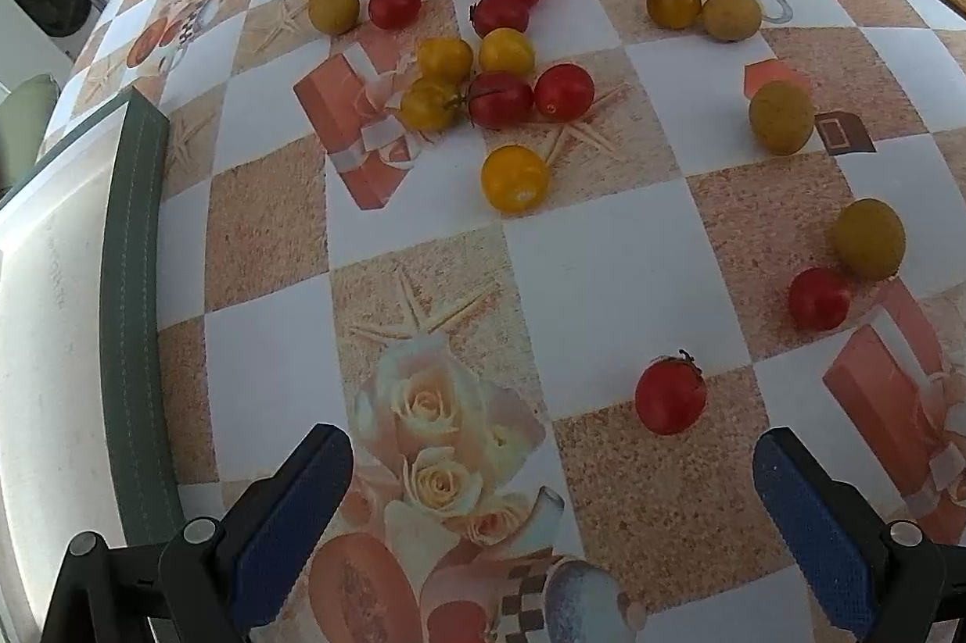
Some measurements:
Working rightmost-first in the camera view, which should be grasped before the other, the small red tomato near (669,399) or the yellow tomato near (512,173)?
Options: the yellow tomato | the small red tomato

the small red tomato

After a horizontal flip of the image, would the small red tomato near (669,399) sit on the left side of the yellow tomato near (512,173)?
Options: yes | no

yes

